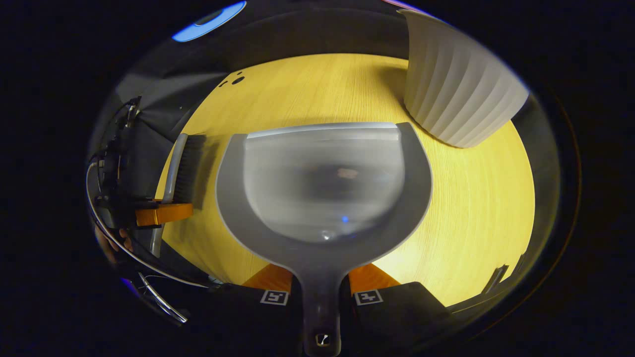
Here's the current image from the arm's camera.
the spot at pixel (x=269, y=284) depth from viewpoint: 7.7 cm
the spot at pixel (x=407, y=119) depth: 20.6 cm
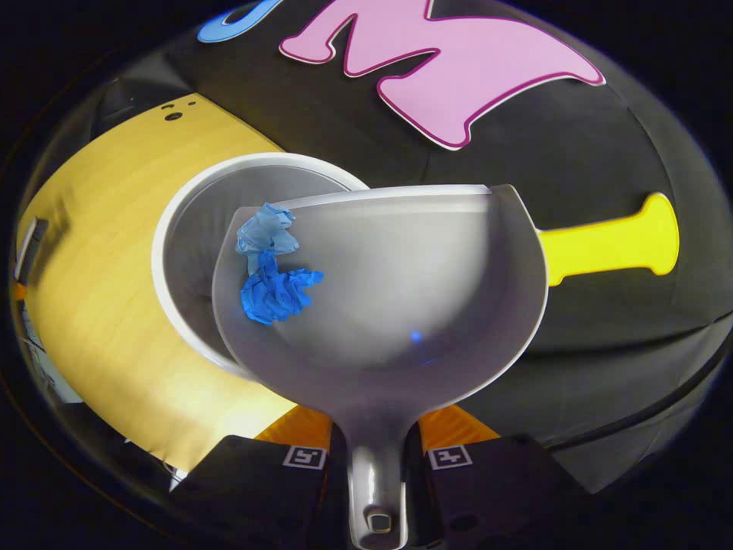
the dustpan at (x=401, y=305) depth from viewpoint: 15.8 cm
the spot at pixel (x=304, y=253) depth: 16.9 cm
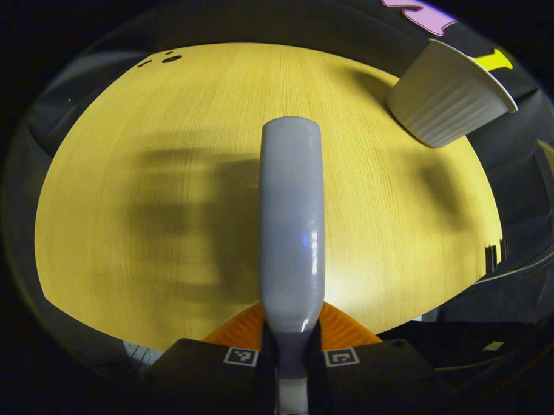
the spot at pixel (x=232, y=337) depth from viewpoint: 8.1 cm
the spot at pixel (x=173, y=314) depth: 16.0 cm
